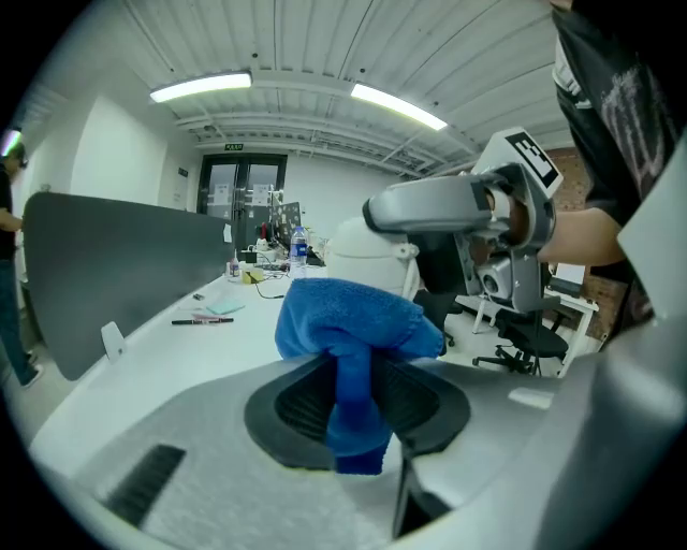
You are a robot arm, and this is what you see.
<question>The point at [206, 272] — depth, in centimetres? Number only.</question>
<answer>48.5</answer>
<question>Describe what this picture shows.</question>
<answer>A gripper holds a blue cloth over a white desk in an office, with a second handheld gripper device and a person's arm on the right.</answer>
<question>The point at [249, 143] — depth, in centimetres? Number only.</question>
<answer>225.8</answer>
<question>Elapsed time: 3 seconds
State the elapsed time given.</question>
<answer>3 seconds</answer>
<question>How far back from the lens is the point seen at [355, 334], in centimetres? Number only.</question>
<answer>9.1</answer>
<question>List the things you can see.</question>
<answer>A blue cloth, gripper jaws, a white desk, a grey partition, a water bottle, a pen, office chairs, dark doors, ceiling lights and people.</answer>
